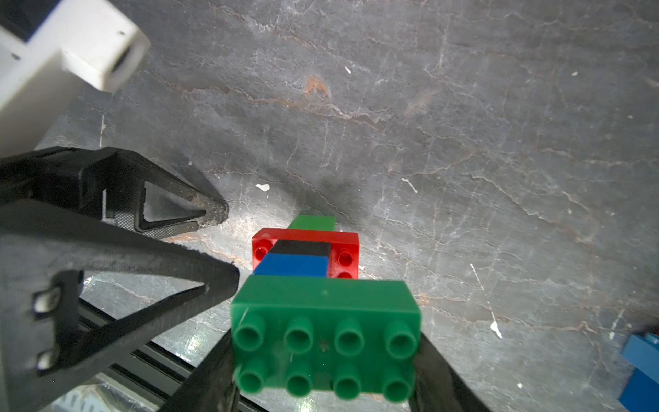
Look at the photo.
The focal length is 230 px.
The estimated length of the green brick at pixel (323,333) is 60 mm.
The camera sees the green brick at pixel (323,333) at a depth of 77 mm.
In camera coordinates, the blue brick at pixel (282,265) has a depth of 104 mm.
